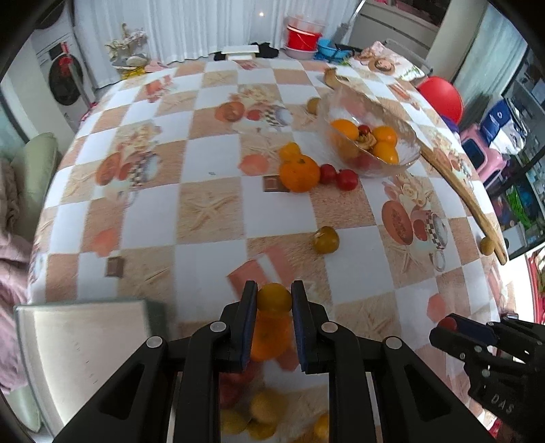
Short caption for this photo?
Robot grippers sorting fruit
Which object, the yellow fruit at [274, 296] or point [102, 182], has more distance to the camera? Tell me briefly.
Looks like point [102, 182].
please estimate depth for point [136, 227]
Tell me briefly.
About 171 mm.
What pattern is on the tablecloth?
Checks with fruit and starfish prints
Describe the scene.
A table with a patterned cloth holds scattered small fruit, a clear bowl with more fruit and a pale square container. A black gripper holds a round fruit in the foreground, and another gripper holds a red one at the right. Curtains, buckets and other household items are visible in the background.
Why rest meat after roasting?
Resting helps the meat keep more of its juices when it is sliced.
